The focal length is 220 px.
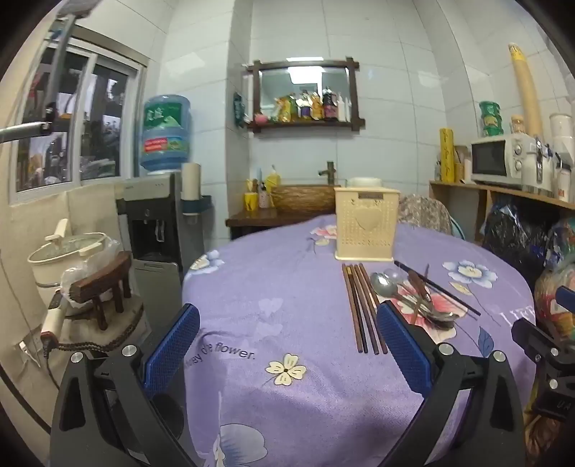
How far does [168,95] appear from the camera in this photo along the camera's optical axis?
30.64 inches

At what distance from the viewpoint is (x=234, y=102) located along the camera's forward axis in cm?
106.4

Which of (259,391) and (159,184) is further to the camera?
(159,184)

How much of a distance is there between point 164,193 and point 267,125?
810 millimetres

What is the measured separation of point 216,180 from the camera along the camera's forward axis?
1.089m

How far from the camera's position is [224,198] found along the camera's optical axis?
1110 mm

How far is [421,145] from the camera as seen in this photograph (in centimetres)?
125.5

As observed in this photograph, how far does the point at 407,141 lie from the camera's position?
126.4cm

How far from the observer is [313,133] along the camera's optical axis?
1339 millimetres

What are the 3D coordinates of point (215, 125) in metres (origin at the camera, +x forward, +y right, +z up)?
(1.007, -0.383, 0.613)

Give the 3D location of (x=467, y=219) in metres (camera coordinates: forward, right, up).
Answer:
(1.088, 1.178, 0.140)

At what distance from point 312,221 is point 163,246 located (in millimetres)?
700

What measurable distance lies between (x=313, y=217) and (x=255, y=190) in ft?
1.799

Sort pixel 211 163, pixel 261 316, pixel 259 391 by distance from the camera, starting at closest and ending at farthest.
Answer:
pixel 259 391 → pixel 261 316 → pixel 211 163

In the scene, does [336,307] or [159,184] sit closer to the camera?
[336,307]

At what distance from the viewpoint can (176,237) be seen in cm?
91.8

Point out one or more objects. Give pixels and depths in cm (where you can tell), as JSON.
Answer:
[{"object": "water dispenser", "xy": [158, 215]}, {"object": "purple flowered cloth", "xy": [280, 305], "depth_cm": 31.2}, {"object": "cream perforated utensil holder", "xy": [366, 225], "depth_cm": 44.2}, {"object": "dark chopstick", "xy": [436, 287], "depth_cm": 32.0}, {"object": "pot", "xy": [68, 251]}]

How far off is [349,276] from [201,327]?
264mm
